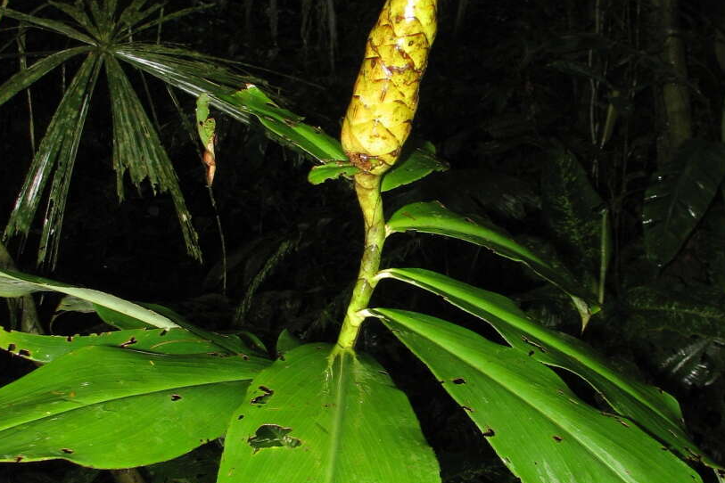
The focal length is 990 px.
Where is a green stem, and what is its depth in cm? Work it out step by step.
Position in the image: (367, 258)
Edge pixels: (350, 350), (376, 177)
Apparent size = sqrt((376 - 350)^2 + (350 - 177)^2) = 175 px
True size ≈ 9.6 cm
Distance = focal length * true size / apparent size = 990 * 9.6 / 175 = 54.3 cm
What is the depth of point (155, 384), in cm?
51.5
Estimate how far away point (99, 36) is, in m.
0.75
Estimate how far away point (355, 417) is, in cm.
48.7
